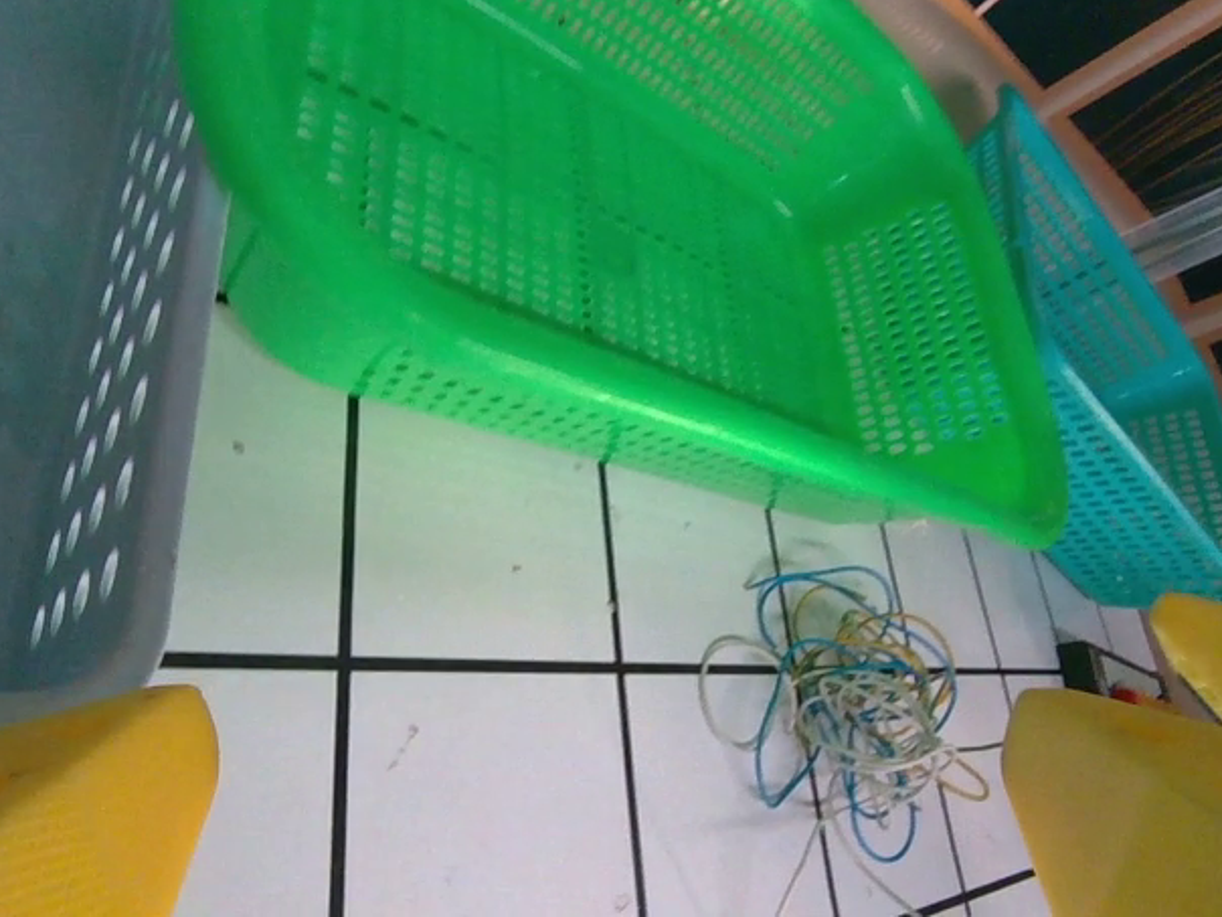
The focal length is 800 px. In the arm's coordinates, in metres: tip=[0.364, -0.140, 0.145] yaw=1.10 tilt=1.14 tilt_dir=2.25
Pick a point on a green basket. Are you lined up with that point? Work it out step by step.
Green basket: at (628, 203)
Going straight down, the gripper lands at: (213, 800)
Offset right in the picture ≈ 0.122 m
Offset up in the picture ≈ 0.257 m
Picture right, in the arm's axes = (cos(yaw), sin(yaw)) = (cos(1.10), sin(1.10)) = (0.454, 0.891)
Picture up, in the arm's axes = (-sin(yaw), cos(yaw)) = (-0.891, 0.454)
Move = offset right × picture right + offset up × picture up = 0.122 × (0.454, 0.891) + 0.257 × (-0.891, 0.454) = (-0.174, 0.225) m
Target = tip + move = (0.364, -0.140) + (-0.174, 0.225) = (0.190, 0.085) m
Length of the move = √((-0.174)² + 0.225²) = 0.284 m
Lined up (within 0.02 m)? 0.284 ≥ 0.02, so no
